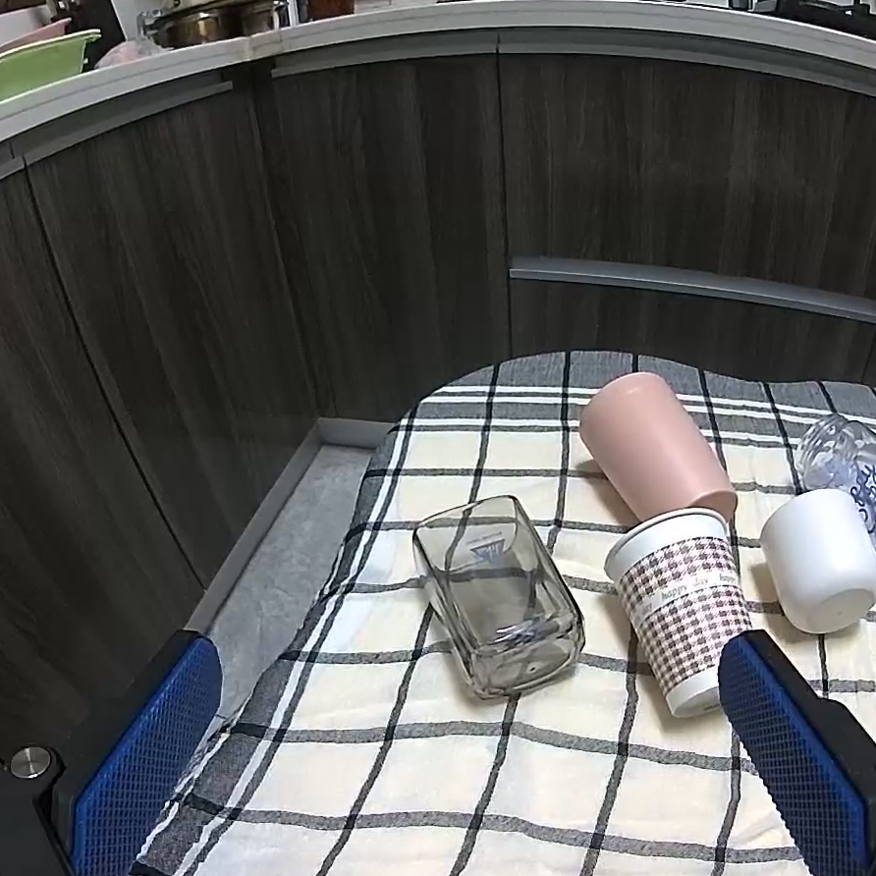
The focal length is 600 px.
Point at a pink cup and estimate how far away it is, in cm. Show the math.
Location: (642, 438)
Edges: (615, 488), (698, 431)
Span in the image = sqrt((698 - 615)^2 + (488 - 431)^2) = 101 px
Actual span: about 6.6 cm
Distance from the camera = focal length * actual span / span in the image = 600 * 6.6 / 101 = 39.2 cm
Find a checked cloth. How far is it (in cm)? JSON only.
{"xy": [380, 872], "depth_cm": 23.0}
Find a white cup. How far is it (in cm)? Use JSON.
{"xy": [822, 562], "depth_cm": 29.0}
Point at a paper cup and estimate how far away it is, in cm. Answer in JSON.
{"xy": [675, 571], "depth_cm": 28.9}
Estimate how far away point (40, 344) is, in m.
0.503
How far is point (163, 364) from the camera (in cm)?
71.2
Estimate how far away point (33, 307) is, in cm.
48.5
